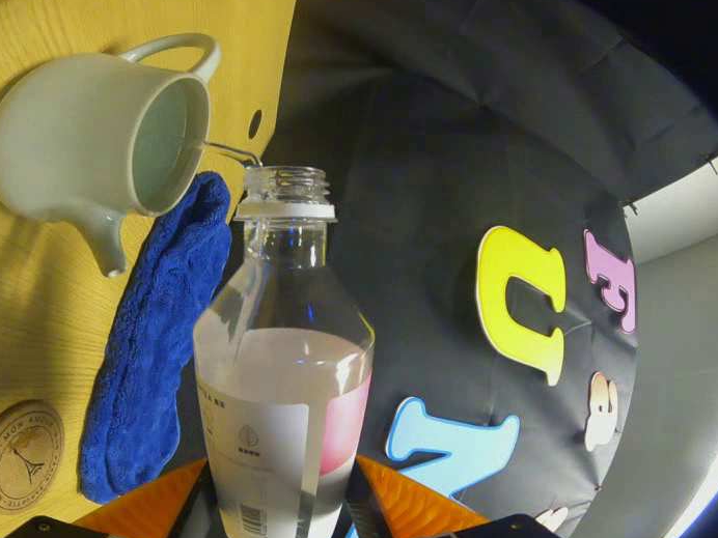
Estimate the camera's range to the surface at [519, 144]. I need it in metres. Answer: 0.68 metres.
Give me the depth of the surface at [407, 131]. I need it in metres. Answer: 0.62 metres.
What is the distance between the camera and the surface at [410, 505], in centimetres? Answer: 8 centimetres.
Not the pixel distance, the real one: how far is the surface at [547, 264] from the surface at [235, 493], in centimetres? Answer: 79 centimetres.
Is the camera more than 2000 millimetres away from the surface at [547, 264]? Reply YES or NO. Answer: NO.
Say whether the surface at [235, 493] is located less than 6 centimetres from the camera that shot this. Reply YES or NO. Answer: NO.
